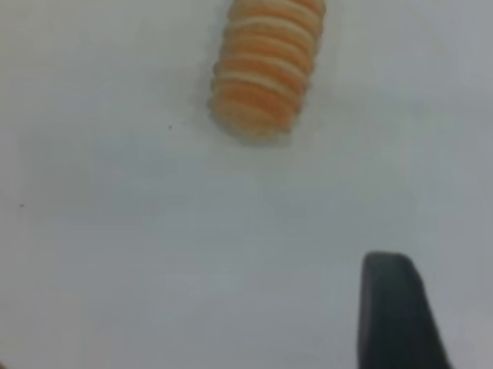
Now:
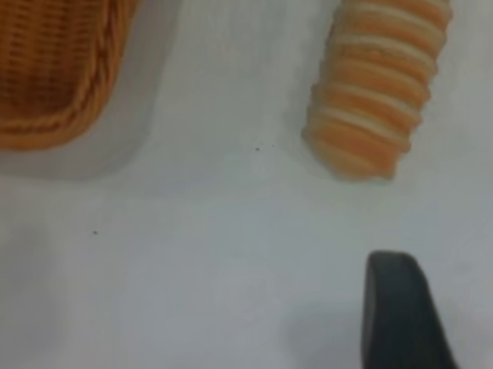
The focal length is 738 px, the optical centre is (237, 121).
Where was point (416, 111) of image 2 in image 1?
[305, 76]
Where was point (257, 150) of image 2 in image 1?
[170, 127]
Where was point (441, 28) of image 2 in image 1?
[318, 15]
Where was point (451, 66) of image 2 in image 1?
[331, 56]
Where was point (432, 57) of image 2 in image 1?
[313, 37]
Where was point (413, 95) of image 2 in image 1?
[300, 64]
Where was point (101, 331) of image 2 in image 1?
[25, 290]
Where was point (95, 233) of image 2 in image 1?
[20, 204]
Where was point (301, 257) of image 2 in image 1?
[214, 212]
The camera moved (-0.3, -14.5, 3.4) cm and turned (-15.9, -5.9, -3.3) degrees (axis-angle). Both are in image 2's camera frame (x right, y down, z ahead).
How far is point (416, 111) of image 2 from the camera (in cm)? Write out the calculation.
Same point in image 1: (305, 76)
Lens distortion: small
Corrected for the turn = (305, 76) rotated by (15.9, 5.9, 3.3) degrees = (398, -135)
Shift in y = -135 - 111 = -246 px
Pixels from centre = -135 - 121 = -256 px
Depth = (focal length · move down - pixels from centre · move ahead) / shift = (738 · (-14.5) - (-256) · 3.4) / (-246) = (-10701 - (-870.4)) / (-246) = -9830.6 / (-246) = 40.0 cm
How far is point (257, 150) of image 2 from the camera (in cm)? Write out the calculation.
Same point in image 1: (170, 127)
Lens distortion: small
Corrected for the turn = (170, 127) rotated by (15.9, 5.9, 3.3) degrees = (251, -84)
Shift in y = -84 - 150 = -234 px
Pixels from centre = -84 - 121 = -205 px
Depth = (focal length · move down - pixels from centre · move ahead) / shift = (738 · (-14.5) - (-205) · 3.4) / (-234) = (-10701 - (-697)) / (-234) = -10004 / (-234) = 42.8 cm
